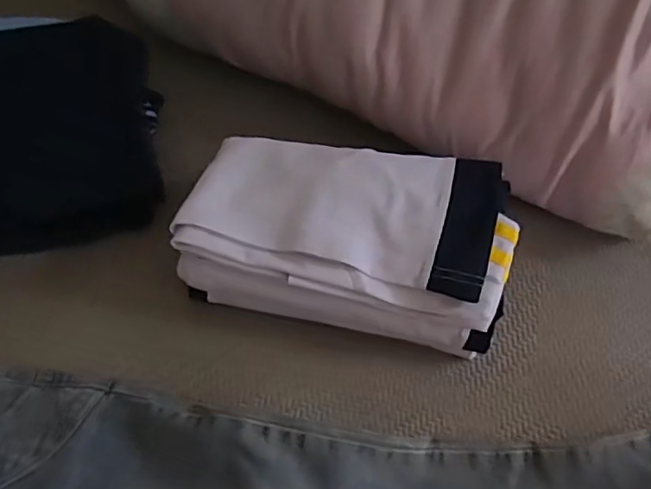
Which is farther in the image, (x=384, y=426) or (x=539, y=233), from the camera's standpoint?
(x=539, y=233)

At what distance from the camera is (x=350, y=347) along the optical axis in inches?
19.43

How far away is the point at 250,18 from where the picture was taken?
1.897ft

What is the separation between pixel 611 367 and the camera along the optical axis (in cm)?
47.0

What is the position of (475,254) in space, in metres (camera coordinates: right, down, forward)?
(0.111, 0.007, 0.429)

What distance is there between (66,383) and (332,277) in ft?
0.757

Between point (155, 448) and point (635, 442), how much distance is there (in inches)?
13.78

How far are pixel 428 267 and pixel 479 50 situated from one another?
201 millimetres

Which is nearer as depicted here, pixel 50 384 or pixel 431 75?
pixel 50 384

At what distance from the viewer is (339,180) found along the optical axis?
0.465 meters

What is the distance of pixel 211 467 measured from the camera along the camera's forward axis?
0.406 metres

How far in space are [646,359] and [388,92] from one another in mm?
314

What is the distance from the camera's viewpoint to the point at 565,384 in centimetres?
46.2

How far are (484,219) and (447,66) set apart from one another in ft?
0.493

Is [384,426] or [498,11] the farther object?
[498,11]

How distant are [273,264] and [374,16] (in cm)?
24.7

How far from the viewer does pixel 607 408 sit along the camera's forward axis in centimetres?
45.0

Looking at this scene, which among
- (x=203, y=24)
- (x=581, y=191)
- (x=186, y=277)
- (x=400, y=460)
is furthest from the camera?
(x=203, y=24)

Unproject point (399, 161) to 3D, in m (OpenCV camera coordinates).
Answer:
(0.061, -0.068, 0.479)

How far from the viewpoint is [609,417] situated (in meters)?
0.444

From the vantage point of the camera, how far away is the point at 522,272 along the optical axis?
1.697ft

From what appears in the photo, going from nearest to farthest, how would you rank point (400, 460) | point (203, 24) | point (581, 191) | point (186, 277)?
point (400, 460), point (186, 277), point (581, 191), point (203, 24)

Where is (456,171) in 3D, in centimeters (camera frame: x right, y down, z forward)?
(10.5, -5.9, 46.7)
